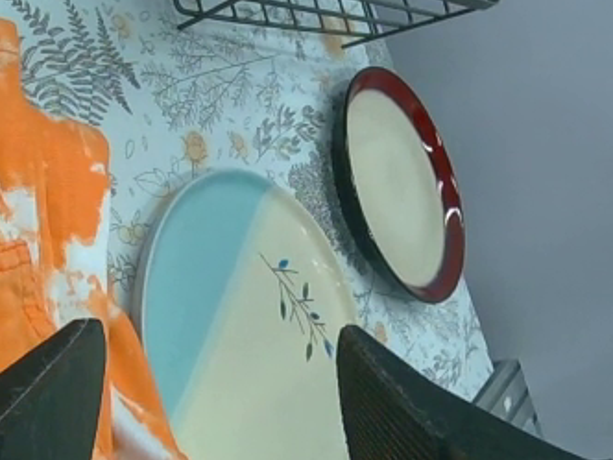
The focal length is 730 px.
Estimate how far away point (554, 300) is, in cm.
71.1
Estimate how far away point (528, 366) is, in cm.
74.6
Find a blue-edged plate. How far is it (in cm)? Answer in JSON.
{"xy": [246, 305], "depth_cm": 42.4}
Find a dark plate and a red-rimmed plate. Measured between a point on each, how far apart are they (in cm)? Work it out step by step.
Dark plate: pixel (373, 78), depth ≈ 61.3 cm
Red-rimmed plate: pixel (394, 172), depth ≈ 62.8 cm
Offset across the image ≈ 8.1 cm
Depth offset = 62.8 - 61.3 = 1.5 cm
Distance = sqrt(offset across the image^2 + depth offset^2) = sqrt(8.1^2 + 1.5^2) = 8.2 cm
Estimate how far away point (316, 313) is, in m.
0.477
